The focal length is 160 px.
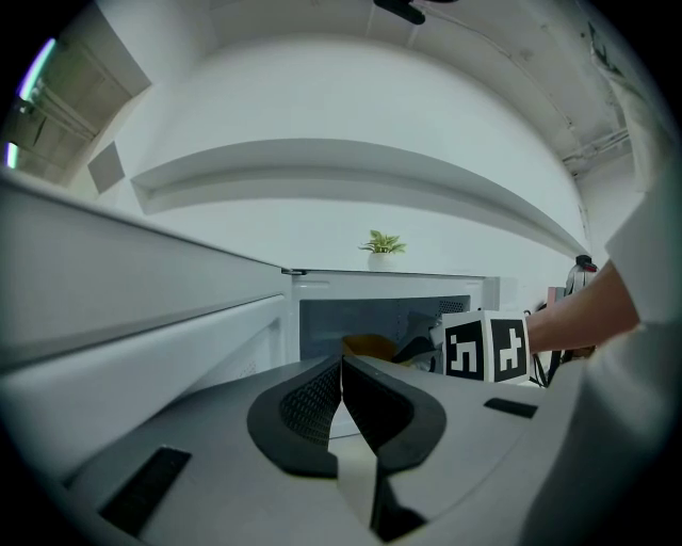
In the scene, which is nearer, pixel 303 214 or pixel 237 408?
pixel 237 408

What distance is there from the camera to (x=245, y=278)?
6.5cm

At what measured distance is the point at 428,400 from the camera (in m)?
0.05

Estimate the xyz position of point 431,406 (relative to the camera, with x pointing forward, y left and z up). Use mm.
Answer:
(45, -34, -50)

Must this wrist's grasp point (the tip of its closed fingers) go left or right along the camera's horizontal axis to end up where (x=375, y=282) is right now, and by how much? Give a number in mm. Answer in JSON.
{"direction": "right", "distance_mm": 36}

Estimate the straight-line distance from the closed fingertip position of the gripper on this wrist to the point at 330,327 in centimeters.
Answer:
36.2

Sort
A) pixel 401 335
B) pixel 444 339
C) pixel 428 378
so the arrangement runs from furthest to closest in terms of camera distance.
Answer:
pixel 401 335 → pixel 444 339 → pixel 428 378

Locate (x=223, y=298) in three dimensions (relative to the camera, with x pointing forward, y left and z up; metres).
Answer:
(0.049, 0.041, -0.009)

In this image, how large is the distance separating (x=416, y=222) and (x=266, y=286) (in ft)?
2.36

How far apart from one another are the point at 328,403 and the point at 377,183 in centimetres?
75.2

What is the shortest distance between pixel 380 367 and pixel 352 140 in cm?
64.5

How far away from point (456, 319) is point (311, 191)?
65.2 centimetres

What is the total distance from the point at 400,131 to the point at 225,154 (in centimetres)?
69.1

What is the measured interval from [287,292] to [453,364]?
169 mm

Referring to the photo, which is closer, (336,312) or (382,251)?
(382,251)

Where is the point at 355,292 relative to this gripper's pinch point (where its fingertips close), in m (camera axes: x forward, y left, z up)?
(0.074, -0.011, 0.031)

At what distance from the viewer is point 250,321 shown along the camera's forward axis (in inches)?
2.71

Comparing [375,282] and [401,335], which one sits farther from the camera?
[401,335]

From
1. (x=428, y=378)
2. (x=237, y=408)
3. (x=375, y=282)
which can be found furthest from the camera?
(x=375, y=282)

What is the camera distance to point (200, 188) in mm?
560

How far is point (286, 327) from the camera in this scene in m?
0.13

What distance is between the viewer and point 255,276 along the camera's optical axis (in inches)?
2.91

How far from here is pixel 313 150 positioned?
515 mm

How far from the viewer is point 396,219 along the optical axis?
643 mm

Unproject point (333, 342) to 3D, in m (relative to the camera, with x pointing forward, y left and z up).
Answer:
(0.448, 0.018, -0.202)

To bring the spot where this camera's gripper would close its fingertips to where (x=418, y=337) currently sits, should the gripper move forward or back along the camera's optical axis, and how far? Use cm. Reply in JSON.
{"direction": "forward", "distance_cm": 10.9}

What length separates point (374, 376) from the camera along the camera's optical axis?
0.238 ft
